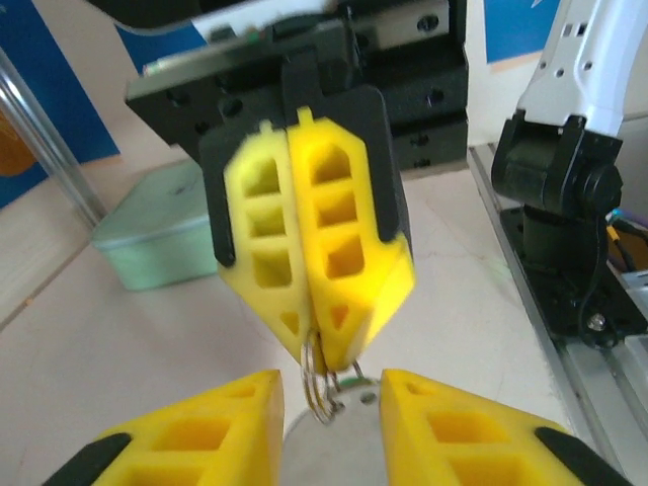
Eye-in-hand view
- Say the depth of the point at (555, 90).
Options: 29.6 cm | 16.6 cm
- 29.6 cm
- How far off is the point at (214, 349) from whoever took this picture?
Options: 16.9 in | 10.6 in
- 16.9 in
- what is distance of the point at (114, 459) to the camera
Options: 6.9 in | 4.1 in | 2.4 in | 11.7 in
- 2.4 in
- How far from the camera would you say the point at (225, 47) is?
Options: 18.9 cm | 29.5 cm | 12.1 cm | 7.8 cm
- 12.1 cm
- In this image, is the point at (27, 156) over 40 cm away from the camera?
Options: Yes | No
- Yes
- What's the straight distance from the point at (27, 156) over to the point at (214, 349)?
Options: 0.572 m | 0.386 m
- 0.572 m
